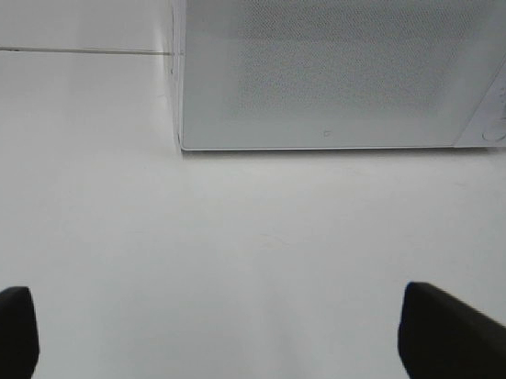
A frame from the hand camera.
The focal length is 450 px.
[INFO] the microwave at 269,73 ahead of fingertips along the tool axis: 35.5 centimetres.
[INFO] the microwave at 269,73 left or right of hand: Right.
